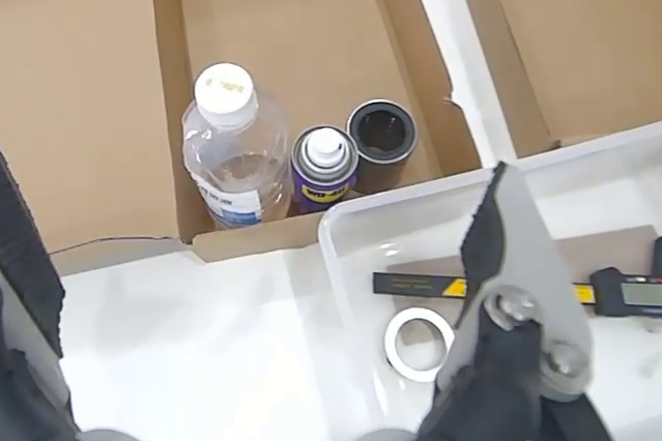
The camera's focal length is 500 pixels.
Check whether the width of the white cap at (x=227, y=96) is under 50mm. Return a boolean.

true

